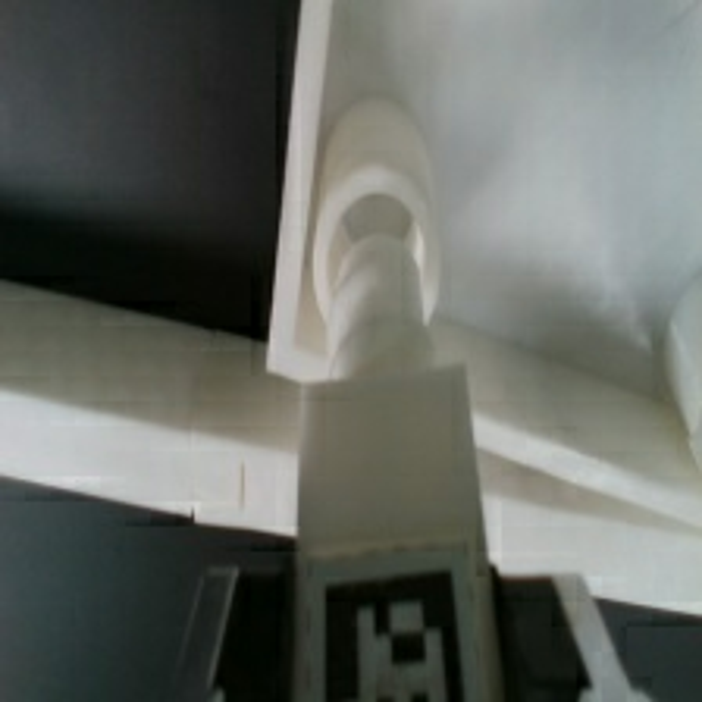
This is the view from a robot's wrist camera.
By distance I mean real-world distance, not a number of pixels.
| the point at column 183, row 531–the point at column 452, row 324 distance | 0.122 m |
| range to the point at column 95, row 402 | 0.147 m |
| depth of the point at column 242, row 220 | 0.158 m |
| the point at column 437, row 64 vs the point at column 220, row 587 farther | the point at column 437, row 64 |
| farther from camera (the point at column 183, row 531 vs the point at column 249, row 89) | the point at column 183, row 531 |
